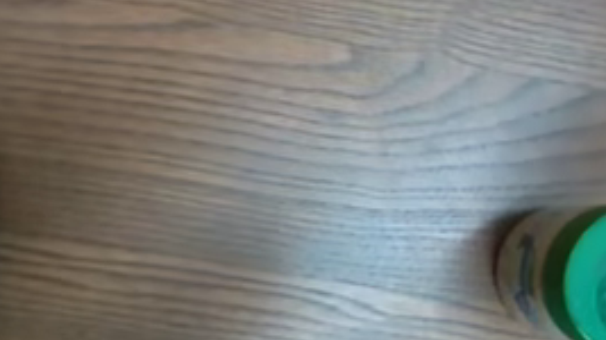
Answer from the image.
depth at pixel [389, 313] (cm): 38.5
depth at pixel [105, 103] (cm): 38.0
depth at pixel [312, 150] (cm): 38.7
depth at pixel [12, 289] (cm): 36.9
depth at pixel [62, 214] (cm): 37.4
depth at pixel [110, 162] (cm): 37.8
